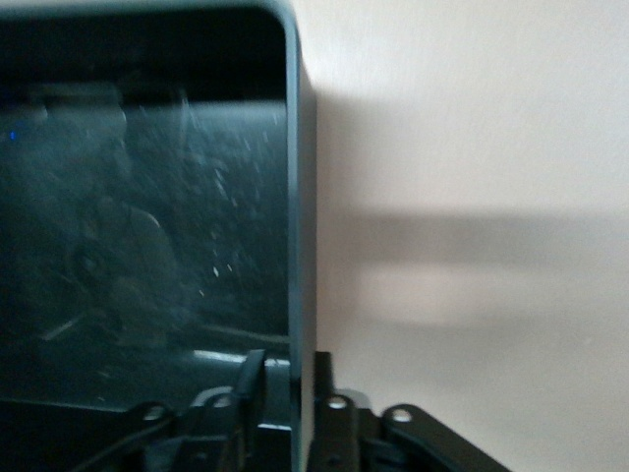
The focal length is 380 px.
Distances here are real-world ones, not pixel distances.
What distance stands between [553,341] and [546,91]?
0.138 meters

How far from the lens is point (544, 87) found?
0.622 ft

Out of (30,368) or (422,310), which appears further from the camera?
(30,368)

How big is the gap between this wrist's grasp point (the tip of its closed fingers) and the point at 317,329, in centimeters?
7.1

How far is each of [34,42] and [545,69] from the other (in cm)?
23.0

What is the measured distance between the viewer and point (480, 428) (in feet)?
0.770

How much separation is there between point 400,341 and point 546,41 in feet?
0.579

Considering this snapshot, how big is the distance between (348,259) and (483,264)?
0.076 m

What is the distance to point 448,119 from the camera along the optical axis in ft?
0.653

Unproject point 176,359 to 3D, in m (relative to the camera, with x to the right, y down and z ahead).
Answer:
(-0.089, 0.078, 0.241)

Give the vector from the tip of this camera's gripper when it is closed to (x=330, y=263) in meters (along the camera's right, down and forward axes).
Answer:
(0.019, -0.045, 0.060)

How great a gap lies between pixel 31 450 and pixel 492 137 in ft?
1.017

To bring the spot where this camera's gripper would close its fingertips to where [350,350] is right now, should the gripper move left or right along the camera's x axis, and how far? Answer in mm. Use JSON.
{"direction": "right", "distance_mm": 31}

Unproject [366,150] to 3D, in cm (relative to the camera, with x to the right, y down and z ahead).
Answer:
(2.7, -4.7, 20.8)

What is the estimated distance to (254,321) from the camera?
0.230 metres

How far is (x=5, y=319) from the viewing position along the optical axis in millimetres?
251

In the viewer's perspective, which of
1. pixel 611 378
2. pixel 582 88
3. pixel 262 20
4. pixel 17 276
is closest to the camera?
pixel 262 20

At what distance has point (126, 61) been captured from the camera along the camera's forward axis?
0.176 metres

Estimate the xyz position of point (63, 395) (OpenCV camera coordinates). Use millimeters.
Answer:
(-171, 107, 254)

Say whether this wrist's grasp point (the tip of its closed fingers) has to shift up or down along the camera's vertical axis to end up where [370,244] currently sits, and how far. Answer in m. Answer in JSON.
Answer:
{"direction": "up", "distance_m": 0.056}

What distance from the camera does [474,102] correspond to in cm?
19.6

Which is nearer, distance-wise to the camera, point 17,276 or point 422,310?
point 422,310

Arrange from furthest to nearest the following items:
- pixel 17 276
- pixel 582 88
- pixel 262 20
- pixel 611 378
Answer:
pixel 17 276, pixel 611 378, pixel 582 88, pixel 262 20

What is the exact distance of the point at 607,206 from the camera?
7.78 inches

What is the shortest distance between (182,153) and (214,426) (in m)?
0.156

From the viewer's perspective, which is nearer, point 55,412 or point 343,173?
point 343,173

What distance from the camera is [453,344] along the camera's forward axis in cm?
22.5
